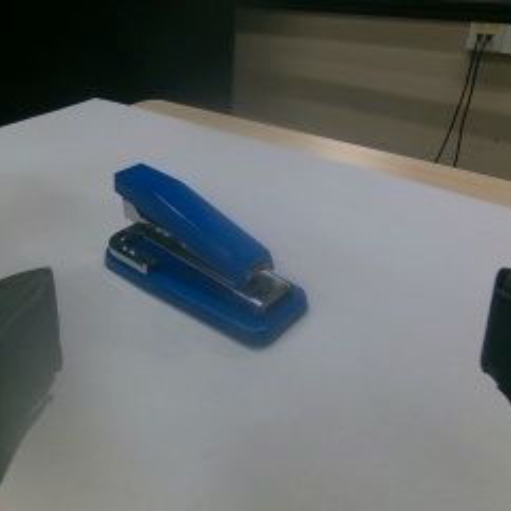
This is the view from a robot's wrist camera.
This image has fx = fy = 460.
The width across the blue stapler at pixel (186, 254) works out to 59 millimetres.
